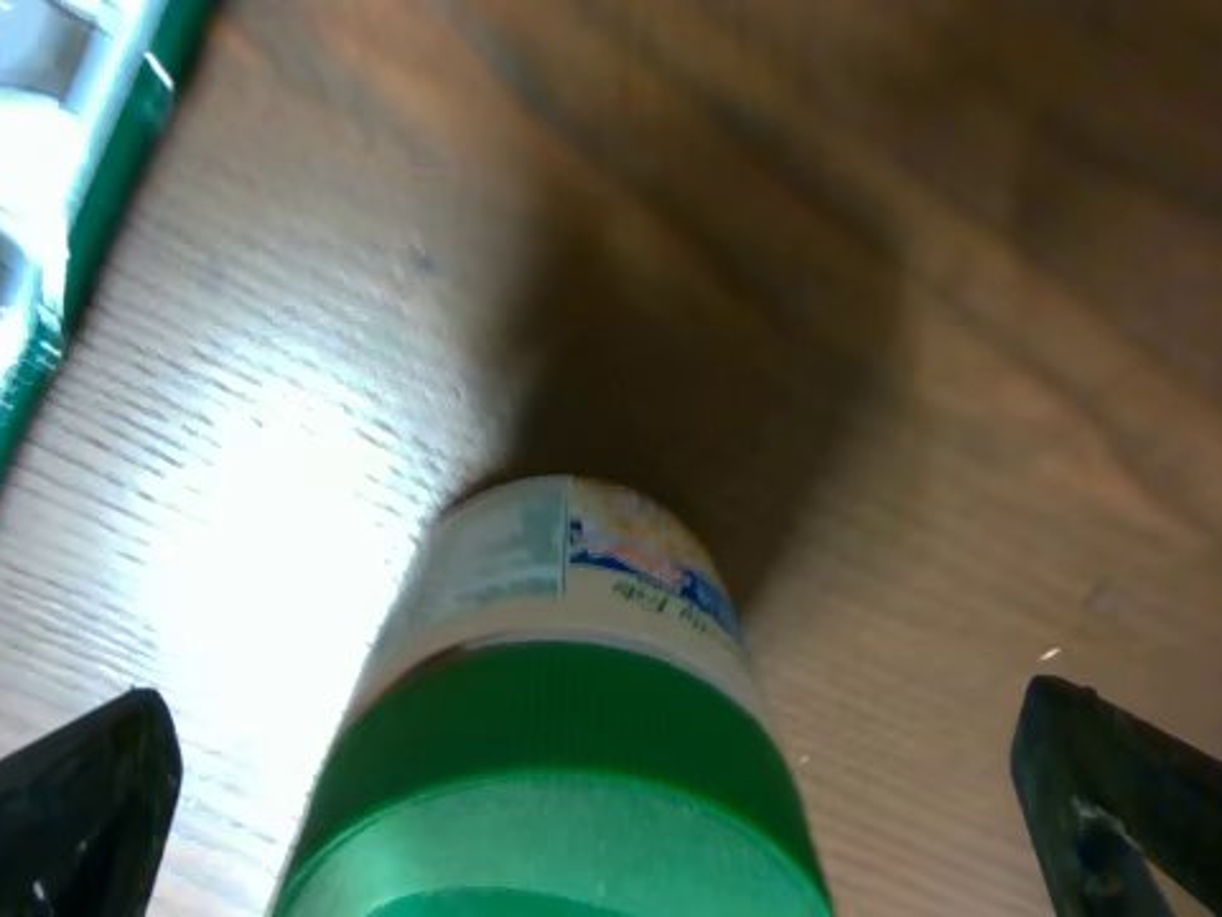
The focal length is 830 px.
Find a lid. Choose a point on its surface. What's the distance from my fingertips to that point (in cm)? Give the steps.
Where the fingertips would meet: at (578, 758), depth ≈ 9.5 cm
Lid: at (551, 785), depth ≈ 8.1 cm
Ahead = object depth − fingertip depth = 8.1 − 9.5 = -1.4 cm
Right of the fingertips ≈ -0.3 cm
Down from the fingertips ≈ -0.2 cm
Distance = √(ahead² + right² + down²) = √((-1.4)² + (-0.3)² + (-0.2)²) = 1.4 cm
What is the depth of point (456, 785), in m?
0.08
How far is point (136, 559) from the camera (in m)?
0.17
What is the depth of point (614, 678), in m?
0.09
